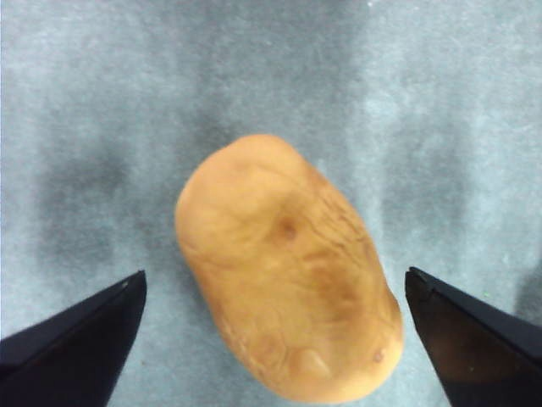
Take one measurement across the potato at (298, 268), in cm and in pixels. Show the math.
True size ≈ 5.6 cm
Opposite edges: (210, 310), (369, 235)
Apparent size = √((369 − 210)² + (310 − 235)²) = 176 px
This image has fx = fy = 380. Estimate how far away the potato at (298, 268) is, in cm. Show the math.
Distance = focal length × true size / apparent size = 380 × 5.6 / 176 = 12.1 cm
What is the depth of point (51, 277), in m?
0.154
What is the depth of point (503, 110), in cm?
17.8
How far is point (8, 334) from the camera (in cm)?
15.2
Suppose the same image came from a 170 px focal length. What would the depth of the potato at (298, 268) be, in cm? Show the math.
Distance = focal length × true size / apparent size = 170 × 5.6 / 176 = 5.4 cm
